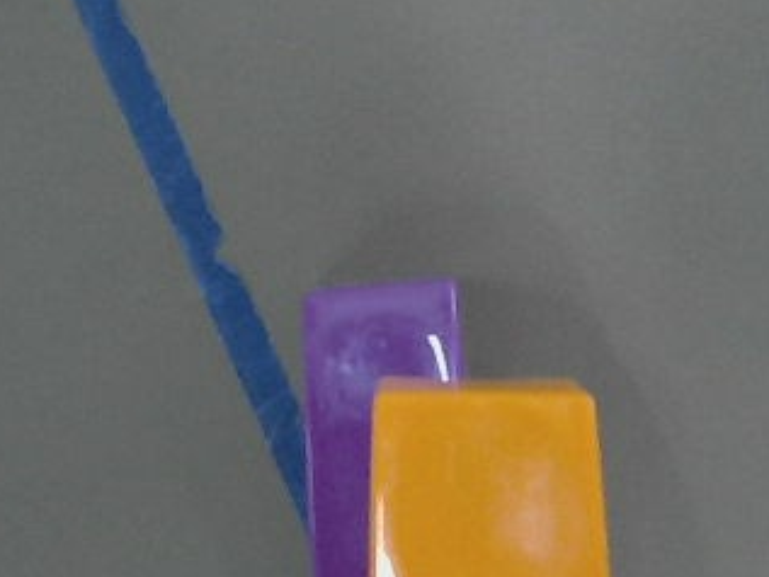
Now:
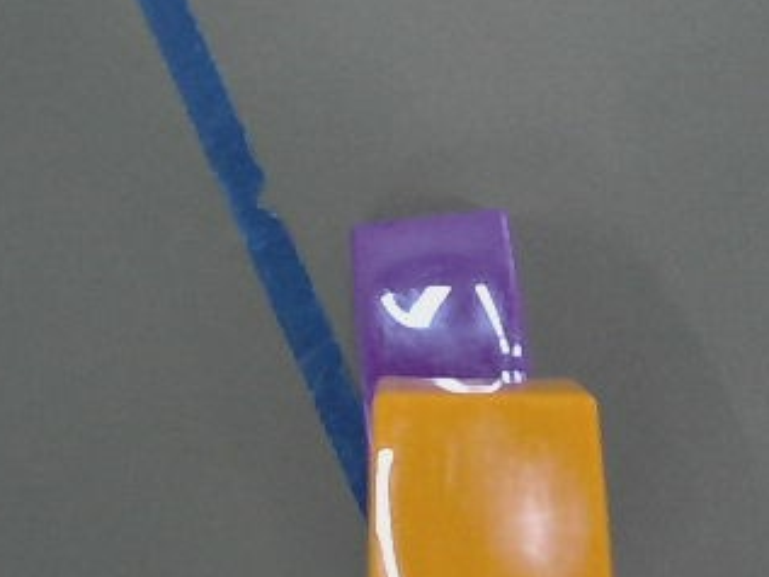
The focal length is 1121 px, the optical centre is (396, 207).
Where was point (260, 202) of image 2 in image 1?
[218, 257]
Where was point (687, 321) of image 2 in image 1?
[635, 376]
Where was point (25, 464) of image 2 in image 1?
out of view
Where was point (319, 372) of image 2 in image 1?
[276, 422]
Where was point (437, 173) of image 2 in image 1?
[391, 229]
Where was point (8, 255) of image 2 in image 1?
out of view
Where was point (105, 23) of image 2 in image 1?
[67, 80]
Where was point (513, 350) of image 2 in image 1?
hidden
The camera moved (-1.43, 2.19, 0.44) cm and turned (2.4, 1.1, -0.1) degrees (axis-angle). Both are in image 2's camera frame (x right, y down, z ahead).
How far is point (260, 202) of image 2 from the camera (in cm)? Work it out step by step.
In image 1: (218, 257)
Lens distortion: small
Corrected for the turn = (218, 257) rotated by (-2.4, -1.1, 0.1) degrees = (195, 304)
Disparity in y = 304 - 202 = 102 px
Pixels from centre = 304 - 207 = 97 px
Depth = (focal length * move down - pixels from centre * move ahead) / disparity = (1121 * 2.19 - 97 * 0.44) / 102 = (2454.99 - 42.68) / 102 = 2412.31 / 102 = 23.7 cm
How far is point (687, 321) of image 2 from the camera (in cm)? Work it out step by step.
In image 1: (635, 376)
Lens distortion: small
Corrected for the turn = (635, 376) rotated by (-2.4, -1.1, 0.1) degrees = (614, 424)
Disparity in y = 424 - 321 = 103 px
Pixels from centre = 424 - 207 = 217 px
Depth = (focal length * move down - pixels from centre * move ahead) / disparity = (1121 * 2.19 - 217 * 0.44) / 103 = (2454.99 - 95.48) / 103 = 2359.51 / 103 = 22.9 cm
